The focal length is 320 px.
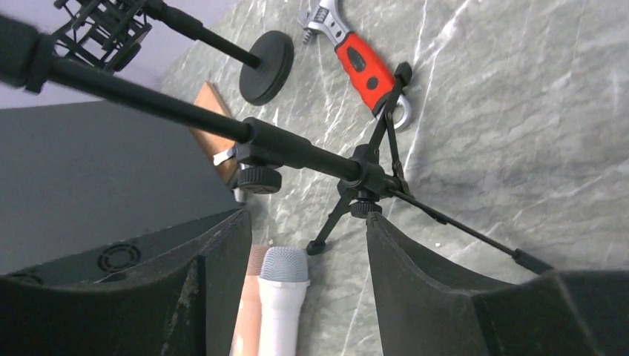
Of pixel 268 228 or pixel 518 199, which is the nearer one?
pixel 518 199

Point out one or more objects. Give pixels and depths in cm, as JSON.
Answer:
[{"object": "red wrench", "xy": [360, 59], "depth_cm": 31.8}]

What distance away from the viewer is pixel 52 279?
294 millimetres

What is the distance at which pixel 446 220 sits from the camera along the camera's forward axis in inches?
8.61

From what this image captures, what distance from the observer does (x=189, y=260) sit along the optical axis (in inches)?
3.40

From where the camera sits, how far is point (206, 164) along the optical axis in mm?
453

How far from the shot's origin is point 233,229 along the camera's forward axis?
117mm

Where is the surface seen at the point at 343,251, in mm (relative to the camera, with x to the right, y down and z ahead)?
(22, 70, 300)

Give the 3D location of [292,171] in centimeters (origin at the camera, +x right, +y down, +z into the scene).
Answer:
(-3.3, -0.6, 37.8)

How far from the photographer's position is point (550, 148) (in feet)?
0.670

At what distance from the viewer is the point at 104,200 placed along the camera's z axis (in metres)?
0.364

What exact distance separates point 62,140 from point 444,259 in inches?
22.29

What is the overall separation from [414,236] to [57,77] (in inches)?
9.26

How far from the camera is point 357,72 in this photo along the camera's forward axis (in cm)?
31.8

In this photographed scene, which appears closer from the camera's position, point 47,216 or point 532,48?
point 532,48

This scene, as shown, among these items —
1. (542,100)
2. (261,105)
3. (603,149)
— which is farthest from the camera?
(261,105)

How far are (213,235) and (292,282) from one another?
7.81 inches

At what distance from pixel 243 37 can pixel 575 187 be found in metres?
0.518
